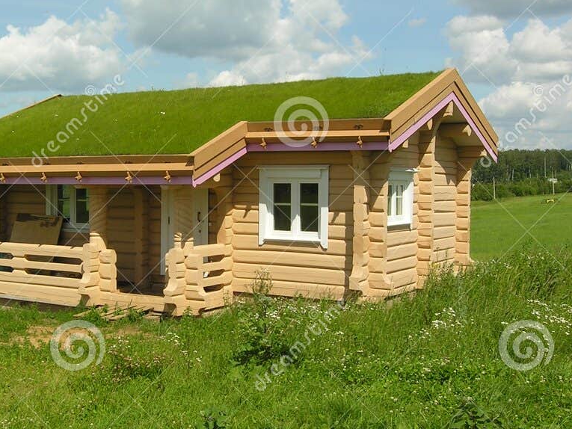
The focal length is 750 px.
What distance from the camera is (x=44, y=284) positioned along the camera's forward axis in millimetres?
14542

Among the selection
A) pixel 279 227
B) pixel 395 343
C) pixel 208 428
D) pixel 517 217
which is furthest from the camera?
pixel 517 217

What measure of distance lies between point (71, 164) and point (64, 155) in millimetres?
368

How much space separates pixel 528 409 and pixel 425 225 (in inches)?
290

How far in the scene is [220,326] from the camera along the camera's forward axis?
40.1ft

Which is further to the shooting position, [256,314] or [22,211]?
[22,211]

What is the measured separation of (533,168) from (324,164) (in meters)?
67.7

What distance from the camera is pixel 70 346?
11.4m

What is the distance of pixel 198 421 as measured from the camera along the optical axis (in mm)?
7462

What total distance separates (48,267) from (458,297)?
757 centimetres

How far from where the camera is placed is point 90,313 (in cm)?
1346

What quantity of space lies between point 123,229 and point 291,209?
3984 mm

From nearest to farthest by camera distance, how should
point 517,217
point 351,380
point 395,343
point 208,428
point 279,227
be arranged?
point 208,428, point 351,380, point 395,343, point 279,227, point 517,217

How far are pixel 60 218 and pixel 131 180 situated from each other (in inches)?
160

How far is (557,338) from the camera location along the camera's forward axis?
10946 mm

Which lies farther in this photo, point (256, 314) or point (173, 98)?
point (173, 98)

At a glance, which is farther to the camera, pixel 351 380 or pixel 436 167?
pixel 436 167

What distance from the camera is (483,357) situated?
9.90m

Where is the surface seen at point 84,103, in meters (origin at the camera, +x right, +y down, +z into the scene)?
(-4.94, -2.74, 18.24)

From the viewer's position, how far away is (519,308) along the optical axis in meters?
12.4

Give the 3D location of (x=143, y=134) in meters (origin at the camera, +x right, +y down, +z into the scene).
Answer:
(-2.79, -1.57, 14.66)

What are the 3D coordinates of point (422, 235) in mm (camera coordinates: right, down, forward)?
(2614, 425, 15086)

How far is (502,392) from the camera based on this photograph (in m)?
8.37
